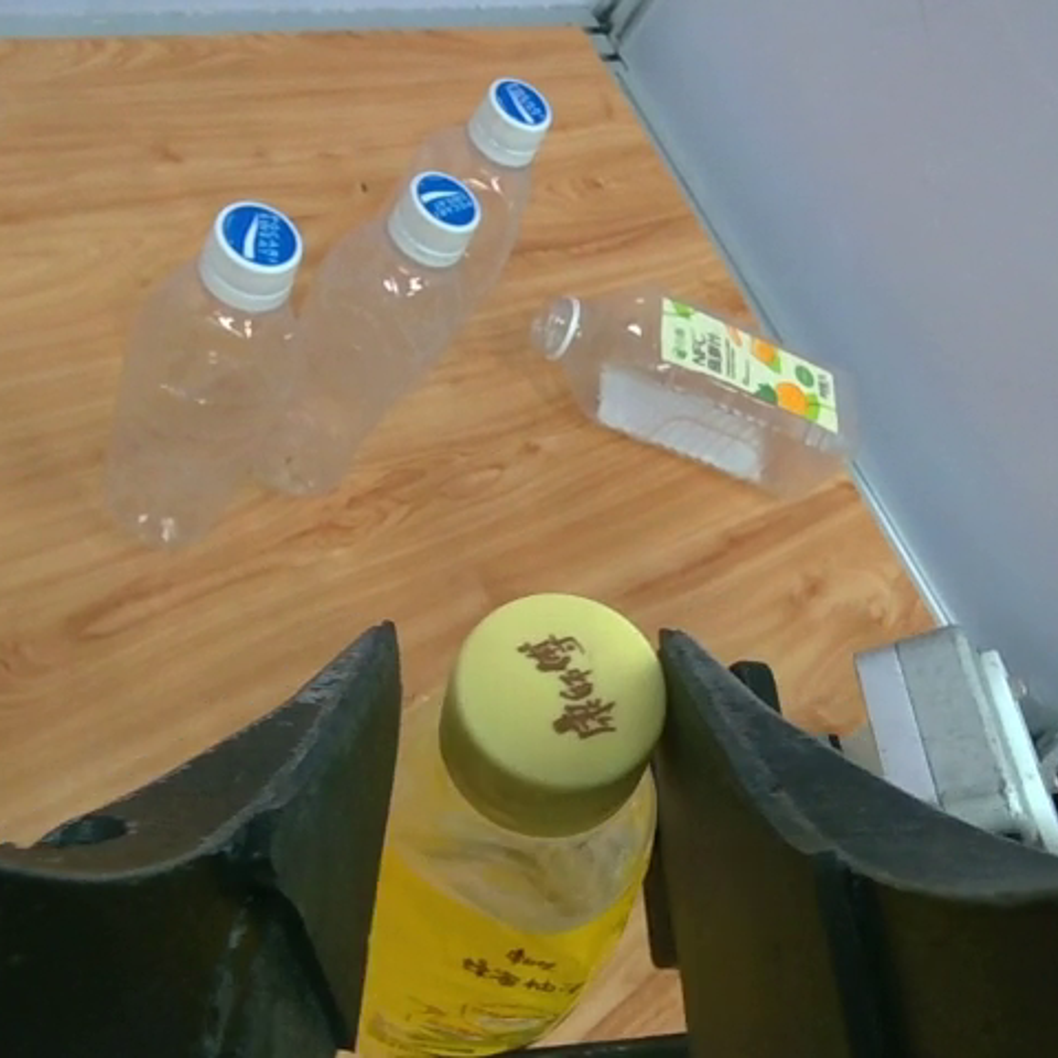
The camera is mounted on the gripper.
- Suppose a fan blew on the white cap @ (254, 247) from the side that faces away from the centre of the picture. Which way would it get pushed, right or left?
- Right.
- With zero at the image's left edge, would a horizontal ruler reading at the yellow bottle @ (521, 814) exceed one at the white cap @ (254, 247)?
- Yes.
- Would a line sliding down from the top of the photo reach the yellow bottle @ (521, 814) before the white cap @ (254, 247)?
- No.
- Which of the white cap @ (254, 247) or the yellow cap @ (554, 710) would a wiper moving downward from the image's top border reach sooner?
- The white cap.
